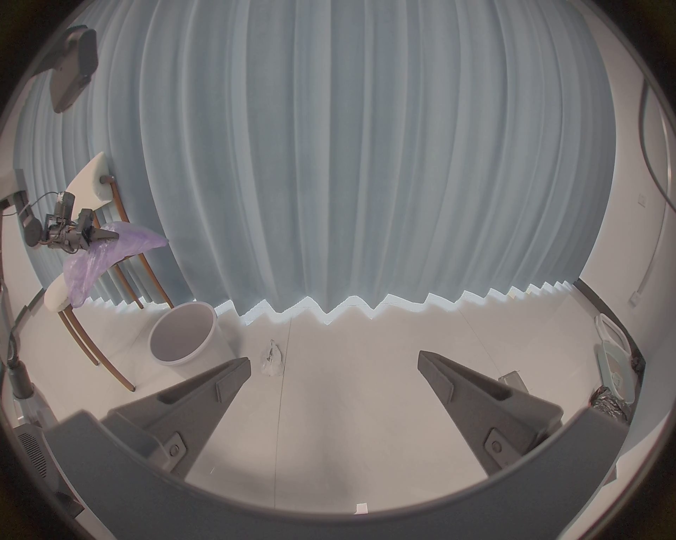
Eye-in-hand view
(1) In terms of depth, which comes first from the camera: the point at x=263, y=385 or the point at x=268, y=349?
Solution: The point at x=263, y=385
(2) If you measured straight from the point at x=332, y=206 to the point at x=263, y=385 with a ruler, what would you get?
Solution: About 61 cm
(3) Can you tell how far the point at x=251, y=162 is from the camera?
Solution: About 41 cm
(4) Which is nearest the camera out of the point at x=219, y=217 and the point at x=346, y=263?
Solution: The point at x=219, y=217
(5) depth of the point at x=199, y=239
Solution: About 59 cm
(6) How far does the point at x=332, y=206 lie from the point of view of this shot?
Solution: About 51 cm
